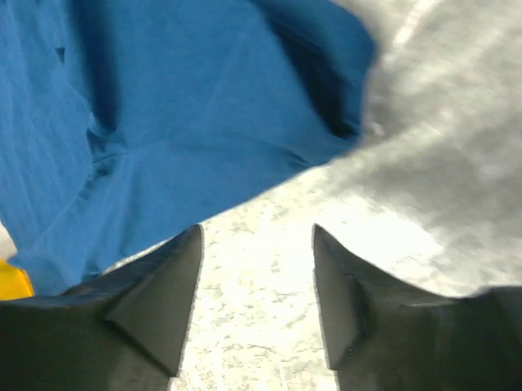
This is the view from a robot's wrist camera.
1. Tell me the sideways distance I'd have to cover to line up with the blue cloth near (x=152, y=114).
Around 0.084 m to the left.
